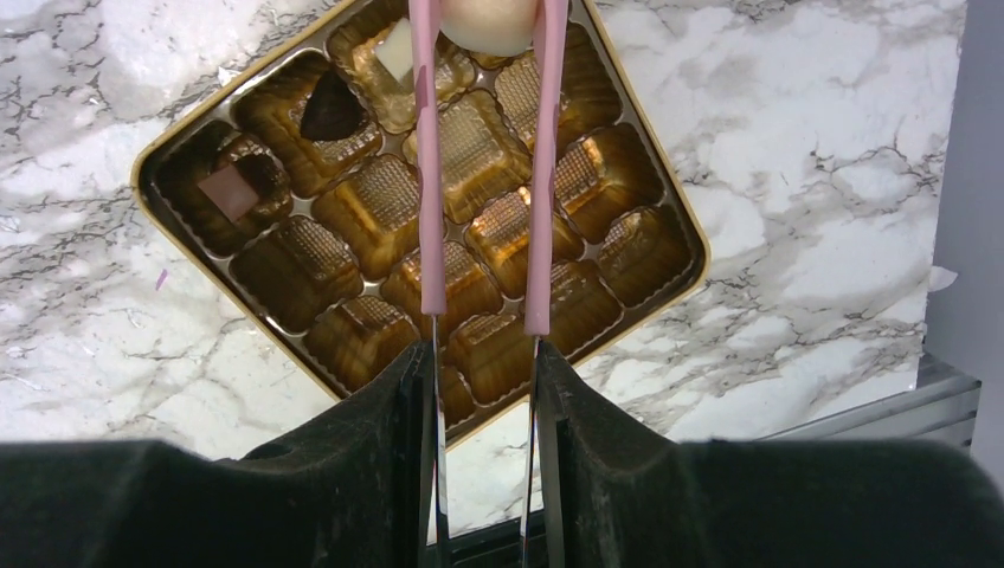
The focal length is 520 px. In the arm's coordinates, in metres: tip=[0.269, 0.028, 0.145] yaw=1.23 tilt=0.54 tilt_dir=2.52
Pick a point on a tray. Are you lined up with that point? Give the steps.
Tray: at (311, 260)
Where the gripper would land: (457, 241)
Gap right in the picture ≈ -0.072 m
Gap up in the picture ≈ -0.005 m
Picture right, in the arm's axes = (cos(yaw), sin(yaw)) = (cos(1.23), sin(1.23)) = (0.334, 0.942)
Picture up, in the arm's axes = (-sin(yaw), cos(yaw)) = (-0.942, 0.334)
Move = gap right · picture right + gap up · picture up = -0.072 · (0.334, 0.942) + (-0.005) · (-0.942, 0.334) = (-0.019, -0.069) m
Goal = tip + move = (0.269, 0.028) + (-0.019, -0.069) = (0.250, -0.041) m
Distance to move = √((-0.019)² + (-0.069)²) = 0.072 m
Lined up (within 0.02 m)? 0.072 ≥ 0.02, so no
